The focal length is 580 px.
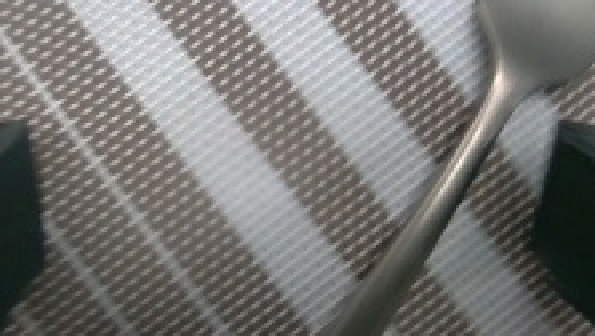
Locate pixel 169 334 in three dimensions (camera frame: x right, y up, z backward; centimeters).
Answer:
(-2.1, -2.8, -9.4)

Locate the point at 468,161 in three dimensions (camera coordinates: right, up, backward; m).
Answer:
(0.028, 0.001, -0.099)

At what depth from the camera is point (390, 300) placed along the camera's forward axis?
0.096m

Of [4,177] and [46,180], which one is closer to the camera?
[4,177]

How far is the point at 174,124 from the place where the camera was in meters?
0.096

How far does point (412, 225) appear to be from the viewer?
97mm

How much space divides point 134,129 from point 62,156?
1.3 cm

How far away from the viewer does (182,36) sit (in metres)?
0.097

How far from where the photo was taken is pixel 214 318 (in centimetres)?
9.5

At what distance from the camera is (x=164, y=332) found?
0.307ft

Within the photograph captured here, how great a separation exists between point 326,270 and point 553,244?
3.5 centimetres

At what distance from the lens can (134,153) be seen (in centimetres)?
9.5

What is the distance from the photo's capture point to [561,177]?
86 millimetres

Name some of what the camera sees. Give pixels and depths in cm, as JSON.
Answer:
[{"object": "striped mat", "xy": [126, 124], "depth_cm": 9.5}, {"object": "fork", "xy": [430, 204], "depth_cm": 9.8}]

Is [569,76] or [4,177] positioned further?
[569,76]

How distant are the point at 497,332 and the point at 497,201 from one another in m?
0.022

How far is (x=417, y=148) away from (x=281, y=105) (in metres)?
0.024
